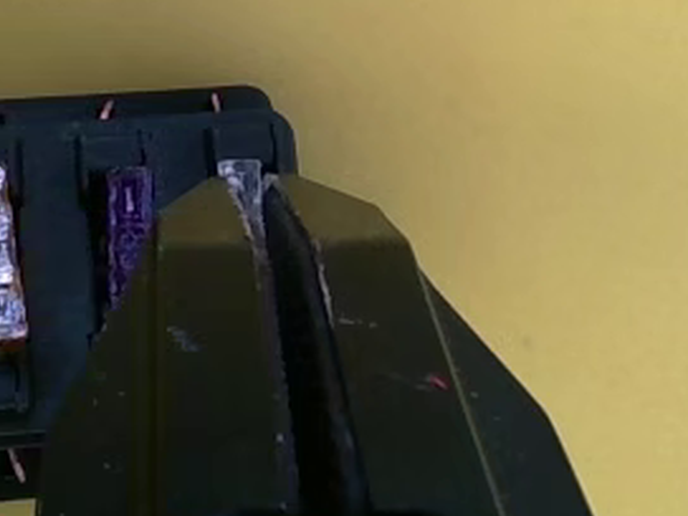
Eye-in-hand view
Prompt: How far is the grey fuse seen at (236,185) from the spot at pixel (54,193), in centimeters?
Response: 3.3 centimeters

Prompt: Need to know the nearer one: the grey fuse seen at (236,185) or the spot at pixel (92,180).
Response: the grey fuse seen at (236,185)

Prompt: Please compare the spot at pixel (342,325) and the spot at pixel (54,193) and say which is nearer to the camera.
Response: the spot at pixel (342,325)

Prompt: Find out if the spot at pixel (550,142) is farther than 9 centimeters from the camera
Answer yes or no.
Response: yes

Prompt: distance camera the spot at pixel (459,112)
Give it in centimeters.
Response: 14.7 centimeters

